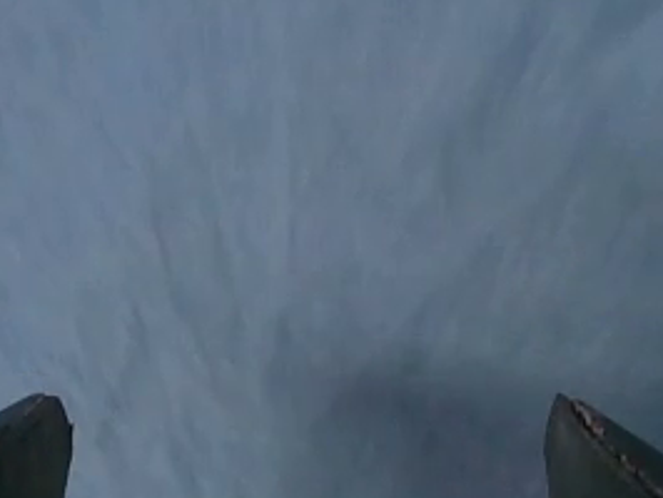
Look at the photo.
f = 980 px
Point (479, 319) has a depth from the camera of 22.9 centimetres.
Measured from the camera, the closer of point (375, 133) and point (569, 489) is point (569, 489).
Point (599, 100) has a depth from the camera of 21.1 centimetres.
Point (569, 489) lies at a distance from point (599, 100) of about 10.5 centimetres.
